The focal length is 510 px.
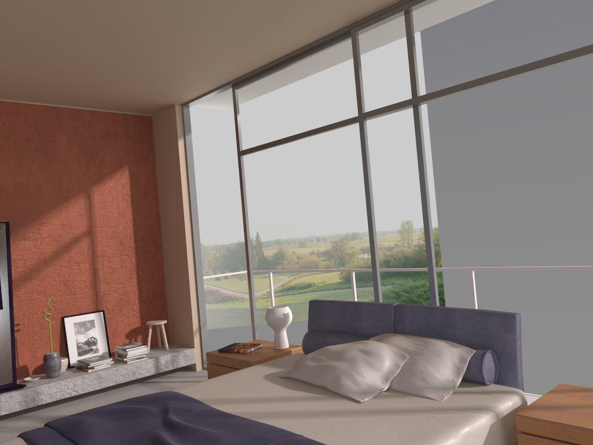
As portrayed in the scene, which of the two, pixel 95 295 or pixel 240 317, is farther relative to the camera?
pixel 240 317

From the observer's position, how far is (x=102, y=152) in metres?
6.04

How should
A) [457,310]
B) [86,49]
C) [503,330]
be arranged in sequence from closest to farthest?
[503,330] → [457,310] → [86,49]

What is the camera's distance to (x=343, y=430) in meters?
2.37

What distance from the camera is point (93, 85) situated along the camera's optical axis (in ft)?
16.9

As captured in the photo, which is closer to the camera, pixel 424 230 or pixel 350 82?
pixel 424 230

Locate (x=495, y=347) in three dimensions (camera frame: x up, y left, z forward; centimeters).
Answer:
(-72, -114, 295)

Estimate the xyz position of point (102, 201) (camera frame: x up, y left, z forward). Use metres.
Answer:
(0.25, 2.27, 5.99)

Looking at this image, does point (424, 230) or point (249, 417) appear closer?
point (249, 417)

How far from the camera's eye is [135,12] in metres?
3.65

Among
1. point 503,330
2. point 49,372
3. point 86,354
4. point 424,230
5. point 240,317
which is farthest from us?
point 240,317

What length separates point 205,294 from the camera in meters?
22.8

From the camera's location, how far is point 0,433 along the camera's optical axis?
4430 millimetres

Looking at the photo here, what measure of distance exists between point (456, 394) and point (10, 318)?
4.15m

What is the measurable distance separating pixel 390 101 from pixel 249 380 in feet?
71.2

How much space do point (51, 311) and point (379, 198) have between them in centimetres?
1905

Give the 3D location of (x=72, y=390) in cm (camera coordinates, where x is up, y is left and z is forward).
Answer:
(-165, 220, 506)

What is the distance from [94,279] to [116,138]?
5.54 feet

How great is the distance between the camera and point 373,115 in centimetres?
408

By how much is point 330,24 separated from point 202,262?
63.9 feet

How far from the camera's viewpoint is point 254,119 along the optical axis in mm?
23132

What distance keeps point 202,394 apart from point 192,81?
132 inches

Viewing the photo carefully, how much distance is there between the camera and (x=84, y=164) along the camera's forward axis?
19.3 ft
